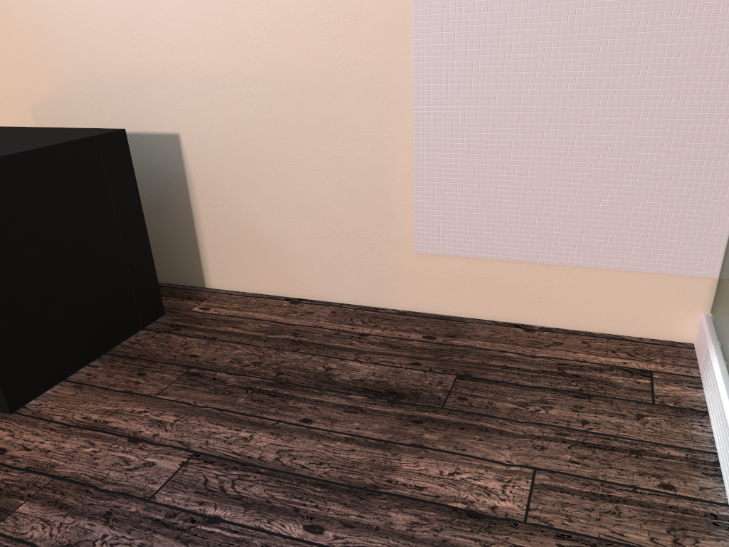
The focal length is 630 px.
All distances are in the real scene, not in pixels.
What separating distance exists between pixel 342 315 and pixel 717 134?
146 cm

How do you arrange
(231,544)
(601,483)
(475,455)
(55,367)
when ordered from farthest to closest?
(55,367) → (475,455) → (601,483) → (231,544)

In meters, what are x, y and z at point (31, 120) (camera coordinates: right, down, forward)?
(-1.51, -0.81, 2.86)

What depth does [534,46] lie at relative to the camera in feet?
6.66

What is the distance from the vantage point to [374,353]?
2.28 meters

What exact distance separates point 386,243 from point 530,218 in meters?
0.57

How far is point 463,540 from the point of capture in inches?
57.6

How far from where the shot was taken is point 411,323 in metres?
2.51

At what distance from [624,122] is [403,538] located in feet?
4.78

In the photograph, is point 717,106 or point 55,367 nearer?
point 717,106

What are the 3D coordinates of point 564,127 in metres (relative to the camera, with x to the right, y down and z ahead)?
(0.66, -0.57, 2.09)

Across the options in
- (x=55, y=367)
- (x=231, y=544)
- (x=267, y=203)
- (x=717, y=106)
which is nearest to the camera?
(x=231, y=544)

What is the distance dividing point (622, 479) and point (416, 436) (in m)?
0.55

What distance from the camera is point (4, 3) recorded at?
265 centimetres

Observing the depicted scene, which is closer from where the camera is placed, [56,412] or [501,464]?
[501,464]

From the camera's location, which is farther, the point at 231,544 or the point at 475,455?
the point at 475,455

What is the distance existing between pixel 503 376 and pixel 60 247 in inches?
60.5

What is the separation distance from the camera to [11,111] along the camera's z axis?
9.43 ft

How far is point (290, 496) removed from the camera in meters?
1.61

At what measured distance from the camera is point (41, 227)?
202cm

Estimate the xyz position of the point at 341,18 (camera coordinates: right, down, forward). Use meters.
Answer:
(-0.08, -0.98, 2.21)

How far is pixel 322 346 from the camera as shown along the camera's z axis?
7.71 feet

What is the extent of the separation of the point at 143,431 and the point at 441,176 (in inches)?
52.6
